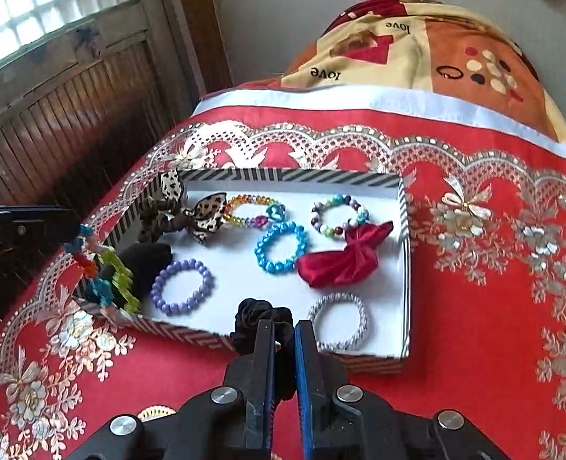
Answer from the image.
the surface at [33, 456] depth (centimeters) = 18.9
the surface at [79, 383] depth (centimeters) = 25.2
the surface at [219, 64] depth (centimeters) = 82.5
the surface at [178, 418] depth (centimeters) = 6.5
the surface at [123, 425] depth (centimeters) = 6.0
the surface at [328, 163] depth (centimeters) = 43.7
